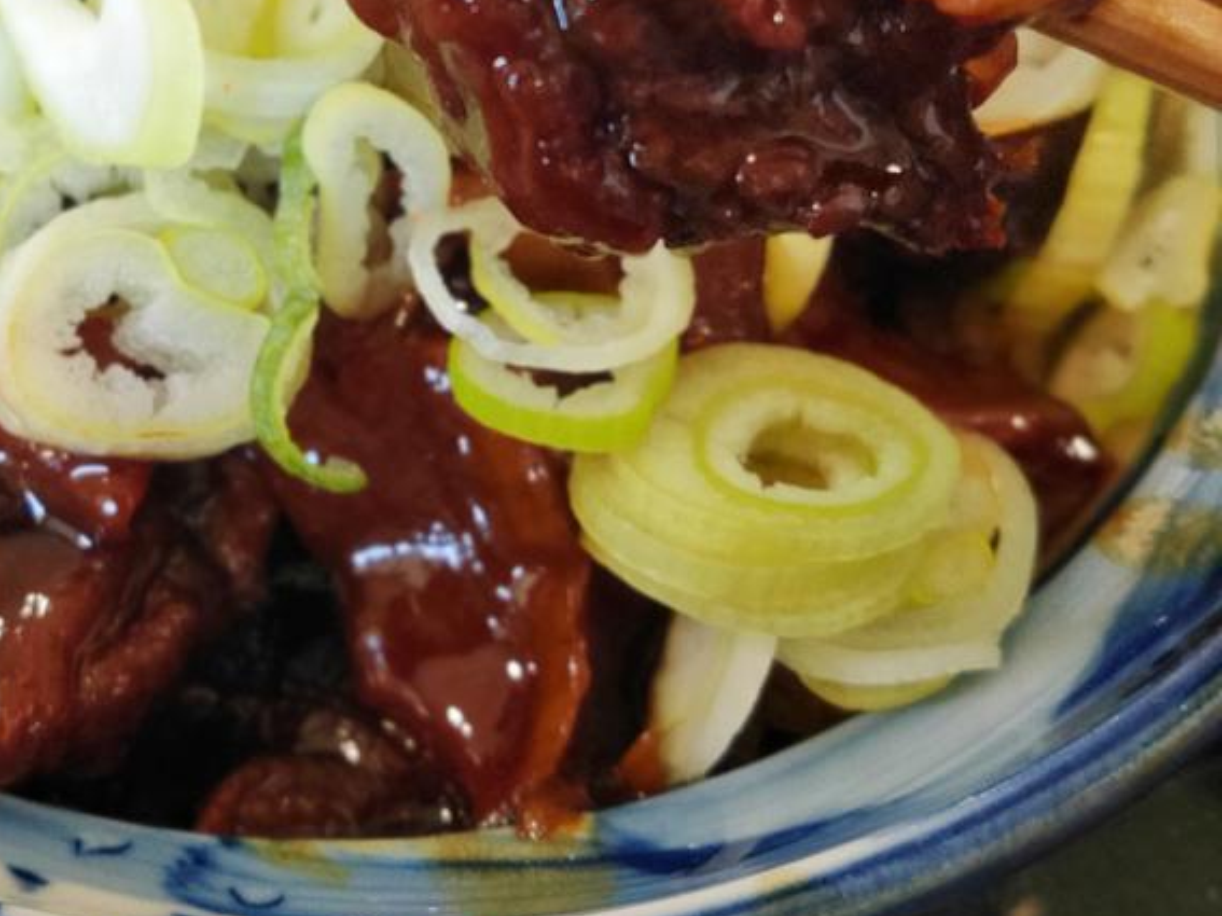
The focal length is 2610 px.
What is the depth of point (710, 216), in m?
0.138
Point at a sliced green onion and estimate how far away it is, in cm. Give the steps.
Position in the image: (772, 492)
Edges: (574, 509), (957, 475)
Size in pixels = √((957 - 574)² + (509 - 475)²) = 385 px
Real size ≈ 2.4 cm
Distance = focal length · real size / size in pixels = 2610 · 2.4 / 385 = 16.3 cm
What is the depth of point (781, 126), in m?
0.135
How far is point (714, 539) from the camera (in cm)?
15.8
